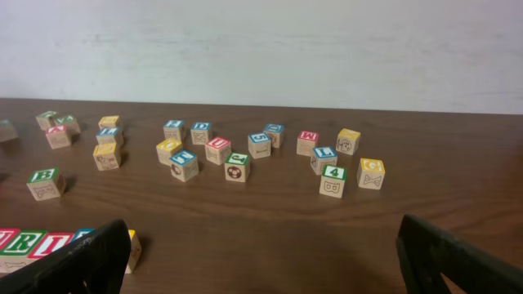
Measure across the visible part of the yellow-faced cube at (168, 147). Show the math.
Physical size ≈ 4.0 cm
Endpoints: (159, 160), (174, 140)
Size in pixels = sqrt((174 - 159)^2 + (160 - 140)^2) = 25 px
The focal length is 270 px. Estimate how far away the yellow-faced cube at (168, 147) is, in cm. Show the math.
Distance from the camera = focal length * physical size / size in pixels = 270 * 4.0 / 25 = 43.2 cm
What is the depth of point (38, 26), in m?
0.580
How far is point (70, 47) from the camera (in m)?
0.597
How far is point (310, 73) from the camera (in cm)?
58.5
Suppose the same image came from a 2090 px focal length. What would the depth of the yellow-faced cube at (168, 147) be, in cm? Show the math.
Distance from the camera = focal length * physical size / size in pixels = 2090 * 4.0 / 25 = 334.4 cm
